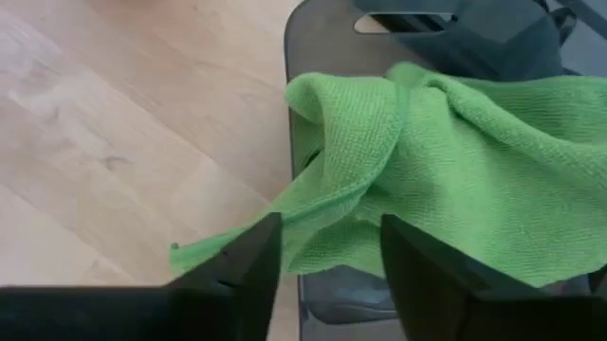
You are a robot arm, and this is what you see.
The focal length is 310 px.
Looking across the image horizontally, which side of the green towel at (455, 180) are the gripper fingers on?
left
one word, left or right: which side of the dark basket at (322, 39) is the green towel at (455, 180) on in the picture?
right
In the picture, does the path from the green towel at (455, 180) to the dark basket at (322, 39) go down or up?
up
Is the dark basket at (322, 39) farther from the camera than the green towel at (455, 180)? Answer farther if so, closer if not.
farther
